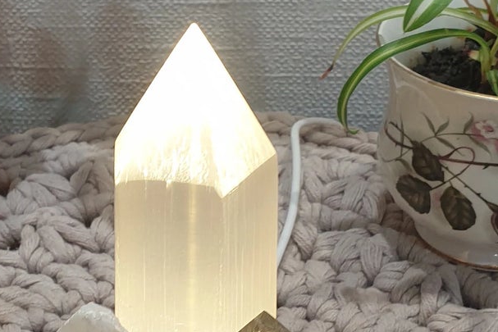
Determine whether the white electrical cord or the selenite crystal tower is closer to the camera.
The selenite crystal tower.
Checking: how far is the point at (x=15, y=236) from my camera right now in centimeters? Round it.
48 cm.
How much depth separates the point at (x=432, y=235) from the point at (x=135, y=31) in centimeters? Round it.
8 cm.
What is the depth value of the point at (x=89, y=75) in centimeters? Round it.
55 cm.
